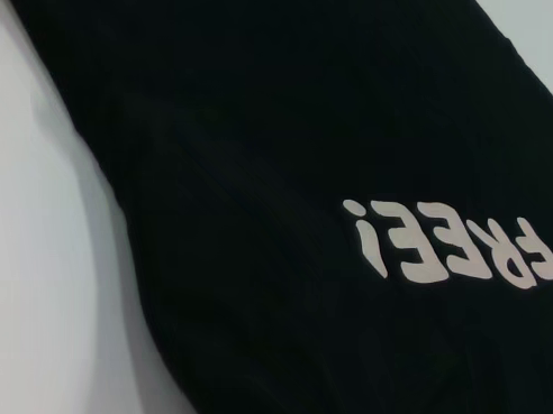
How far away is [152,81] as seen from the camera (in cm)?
33.9

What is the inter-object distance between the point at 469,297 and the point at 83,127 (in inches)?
8.59

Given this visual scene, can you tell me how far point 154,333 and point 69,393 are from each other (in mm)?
39

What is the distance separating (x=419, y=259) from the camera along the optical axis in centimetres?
37.0

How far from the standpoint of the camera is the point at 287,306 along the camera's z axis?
0.28 m

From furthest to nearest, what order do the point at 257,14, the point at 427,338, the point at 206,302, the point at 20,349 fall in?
the point at 257,14, the point at 427,338, the point at 206,302, the point at 20,349

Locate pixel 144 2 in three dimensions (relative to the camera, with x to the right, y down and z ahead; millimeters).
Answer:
(-75, -117, 386)

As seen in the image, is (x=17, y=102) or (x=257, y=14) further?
(x=257, y=14)

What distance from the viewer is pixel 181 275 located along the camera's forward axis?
26.3 centimetres

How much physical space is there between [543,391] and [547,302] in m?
0.07

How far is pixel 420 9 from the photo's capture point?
0.61 m

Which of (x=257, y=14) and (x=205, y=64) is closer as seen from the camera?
(x=205, y=64)

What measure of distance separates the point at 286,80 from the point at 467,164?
144 mm

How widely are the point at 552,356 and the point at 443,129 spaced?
0.17m

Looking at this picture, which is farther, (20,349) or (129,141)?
(129,141)

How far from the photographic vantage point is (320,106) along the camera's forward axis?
1.373 ft

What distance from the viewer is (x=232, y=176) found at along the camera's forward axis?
12.31 inches

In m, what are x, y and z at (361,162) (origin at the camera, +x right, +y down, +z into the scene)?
(0.050, -0.026, 0.403)

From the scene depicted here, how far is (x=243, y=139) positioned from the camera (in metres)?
0.35

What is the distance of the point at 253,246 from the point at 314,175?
8.8 cm

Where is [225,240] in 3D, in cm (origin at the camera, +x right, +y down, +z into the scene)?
(-2.1, 1.4, 28.4)

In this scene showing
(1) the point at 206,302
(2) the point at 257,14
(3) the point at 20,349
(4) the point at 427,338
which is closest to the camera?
(3) the point at 20,349

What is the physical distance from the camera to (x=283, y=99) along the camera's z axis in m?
0.40
